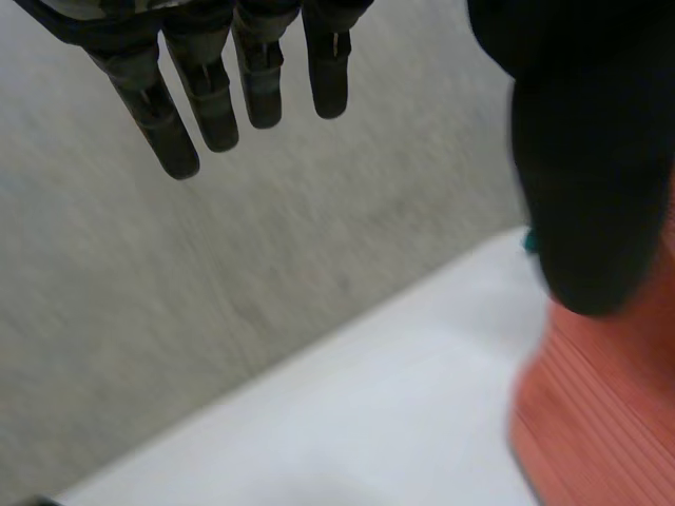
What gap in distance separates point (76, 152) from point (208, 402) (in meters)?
0.421

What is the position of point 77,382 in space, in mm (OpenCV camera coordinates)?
(-364, 175, 572)

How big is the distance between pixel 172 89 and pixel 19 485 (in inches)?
23.56

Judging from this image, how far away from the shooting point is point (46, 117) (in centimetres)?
58.0

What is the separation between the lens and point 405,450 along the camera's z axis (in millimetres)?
332

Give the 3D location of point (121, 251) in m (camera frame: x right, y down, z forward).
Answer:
(-0.321, -0.008, 0.610)

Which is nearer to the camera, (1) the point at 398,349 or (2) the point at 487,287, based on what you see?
(1) the point at 398,349

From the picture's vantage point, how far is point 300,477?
0.355 m

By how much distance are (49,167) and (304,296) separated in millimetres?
428

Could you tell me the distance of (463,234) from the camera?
2.992 ft

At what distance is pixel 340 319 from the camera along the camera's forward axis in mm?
761

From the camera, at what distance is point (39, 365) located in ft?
1.818

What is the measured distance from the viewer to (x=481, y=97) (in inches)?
38.20

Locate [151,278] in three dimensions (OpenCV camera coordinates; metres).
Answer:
(-0.283, 0.034, 0.624)

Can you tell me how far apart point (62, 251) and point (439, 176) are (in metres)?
0.702

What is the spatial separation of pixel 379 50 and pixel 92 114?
0.553 metres

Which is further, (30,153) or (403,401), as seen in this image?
(30,153)

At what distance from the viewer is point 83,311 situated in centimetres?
58.2

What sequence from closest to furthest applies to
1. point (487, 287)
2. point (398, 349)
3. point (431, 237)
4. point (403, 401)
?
1. point (403, 401)
2. point (398, 349)
3. point (487, 287)
4. point (431, 237)

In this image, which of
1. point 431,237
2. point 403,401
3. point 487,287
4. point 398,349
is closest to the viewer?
point 403,401

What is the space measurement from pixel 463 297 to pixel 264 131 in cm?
43.8

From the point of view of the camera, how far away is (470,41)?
97.1 cm

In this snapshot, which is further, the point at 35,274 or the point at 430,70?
the point at 430,70
